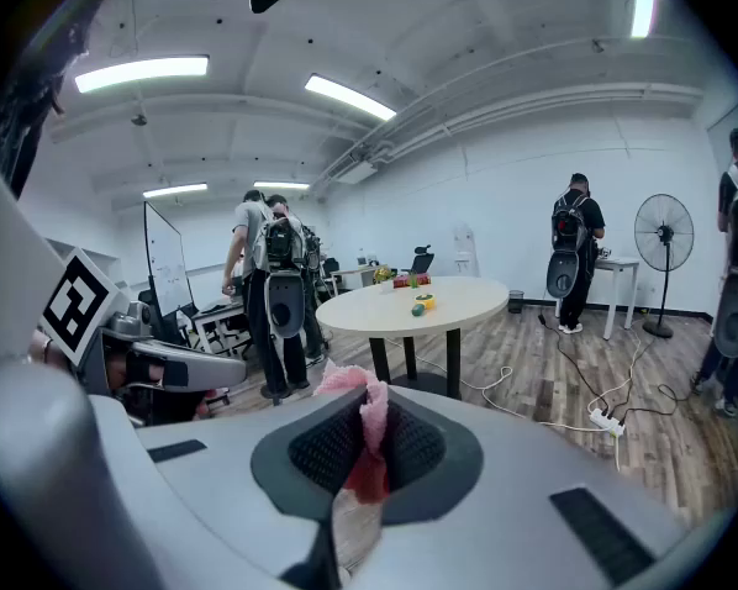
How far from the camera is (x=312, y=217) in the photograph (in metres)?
5.190

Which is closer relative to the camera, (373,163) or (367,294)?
(367,294)

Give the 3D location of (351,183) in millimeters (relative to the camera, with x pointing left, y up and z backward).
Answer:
(450, 2767, -4221)

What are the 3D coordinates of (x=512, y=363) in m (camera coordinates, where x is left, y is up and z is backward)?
(-1.166, -0.560, -1.247)

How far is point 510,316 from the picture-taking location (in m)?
2.085

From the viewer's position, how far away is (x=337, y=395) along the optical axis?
0.092 metres

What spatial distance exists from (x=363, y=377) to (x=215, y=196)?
5303mm

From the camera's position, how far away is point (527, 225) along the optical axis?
208.5 cm

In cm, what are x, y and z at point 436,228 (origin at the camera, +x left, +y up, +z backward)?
(-122.5, 120.7, -319.5)

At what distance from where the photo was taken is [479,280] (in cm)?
101.5

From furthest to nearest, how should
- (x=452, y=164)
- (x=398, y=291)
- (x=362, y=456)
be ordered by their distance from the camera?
(x=452, y=164), (x=398, y=291), (x=362, y=456)

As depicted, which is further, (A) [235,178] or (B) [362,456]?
(A) [235,178]

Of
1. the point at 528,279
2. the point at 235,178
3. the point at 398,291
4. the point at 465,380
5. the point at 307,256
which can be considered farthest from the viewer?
the point at 235,178

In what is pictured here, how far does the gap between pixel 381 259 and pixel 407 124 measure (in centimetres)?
283.1

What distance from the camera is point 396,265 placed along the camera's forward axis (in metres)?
4.096

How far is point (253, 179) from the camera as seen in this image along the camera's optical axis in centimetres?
344.2

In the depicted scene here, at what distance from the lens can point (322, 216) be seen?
5408mm

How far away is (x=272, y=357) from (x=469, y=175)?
363.2cm

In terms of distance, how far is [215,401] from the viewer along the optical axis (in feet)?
4.326

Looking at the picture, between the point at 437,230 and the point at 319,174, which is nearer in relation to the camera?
the point at 437,230

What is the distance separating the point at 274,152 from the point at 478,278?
14.378 feet

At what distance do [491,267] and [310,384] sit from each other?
2.964 meters

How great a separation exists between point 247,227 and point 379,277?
3.335 ft
